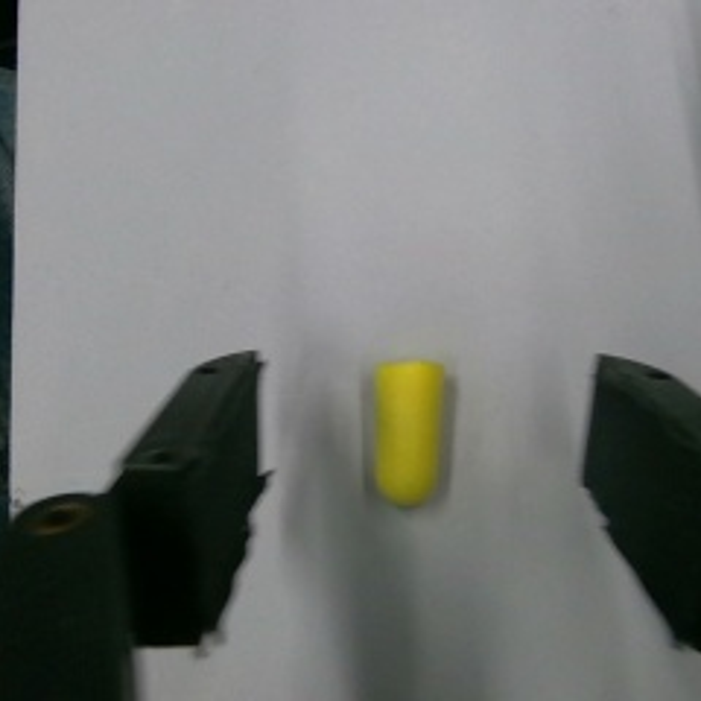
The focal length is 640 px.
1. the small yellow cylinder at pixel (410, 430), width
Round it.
1 cm.
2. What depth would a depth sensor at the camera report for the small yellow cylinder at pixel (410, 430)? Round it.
11 cm.
